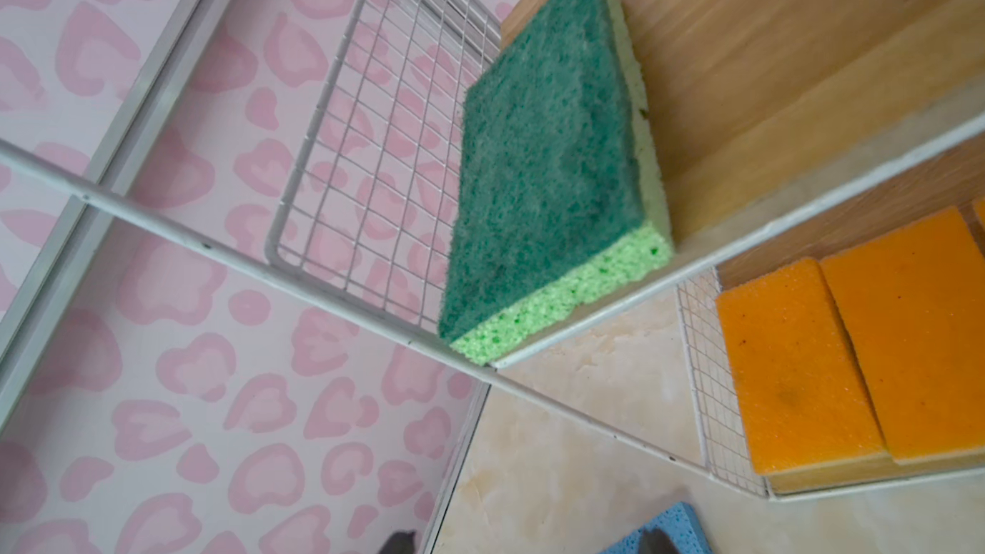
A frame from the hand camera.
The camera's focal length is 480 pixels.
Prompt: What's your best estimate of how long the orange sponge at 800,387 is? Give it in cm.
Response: 11.3

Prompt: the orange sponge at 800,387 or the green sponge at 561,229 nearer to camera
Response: green sponge

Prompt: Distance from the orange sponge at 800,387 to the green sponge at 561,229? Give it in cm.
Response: 23.6

